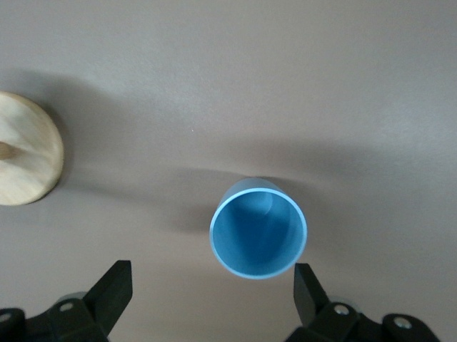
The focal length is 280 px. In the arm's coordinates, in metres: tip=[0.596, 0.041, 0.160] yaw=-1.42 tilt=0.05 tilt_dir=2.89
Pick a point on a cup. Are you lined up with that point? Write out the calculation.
Cup: at (258, 228)
Spot straight below the gripper: (221, 227)
Gap right in the picture ~ 0.039 m
Gap up in the picture ~ -0.024 m
Picture right, in the arm's axes = (cos(yaw), sin(yaw)) = (cos(-1.42), sin(-1.42)) = (0.150, -0.989)
Picture up, in the arm's axes = (-sin(yaw), cos(yaw)) = (0.989, 0.150)
Move = gap right * picture right + gap up * picture up = 0.039 * (0.150, -0.989) + (-0.024) * (0.989, 0.150) = (-0.018, -0.042) m
Goal = tip + move = (0.596, 0.041) + (-0.018, -0.042) = (0.578, -0.001) m
Distance to move = sqrt((-0.018)**2 + (-0.042)**2) = 0.046 m
Lined up (within 0.02 m)? 0.046 >= 0.02, so no
